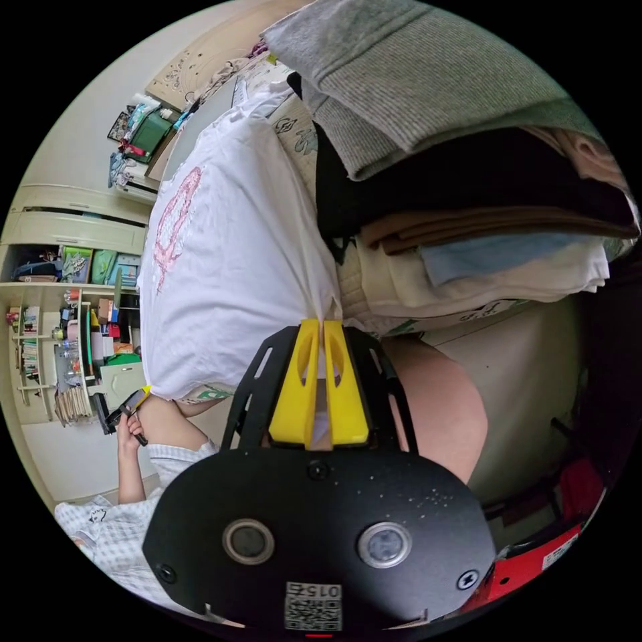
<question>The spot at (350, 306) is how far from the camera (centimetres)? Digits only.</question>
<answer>21.9</answer>
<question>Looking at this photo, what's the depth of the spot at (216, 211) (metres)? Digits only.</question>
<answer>0.277</answer>
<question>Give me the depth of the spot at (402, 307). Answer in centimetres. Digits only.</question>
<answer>18.8</answer>
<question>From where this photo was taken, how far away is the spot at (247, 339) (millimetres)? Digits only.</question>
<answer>254</answer>
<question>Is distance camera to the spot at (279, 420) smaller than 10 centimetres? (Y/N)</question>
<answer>Y</answer>
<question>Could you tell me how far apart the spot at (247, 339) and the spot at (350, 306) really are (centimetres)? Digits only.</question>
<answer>14.9</answer>
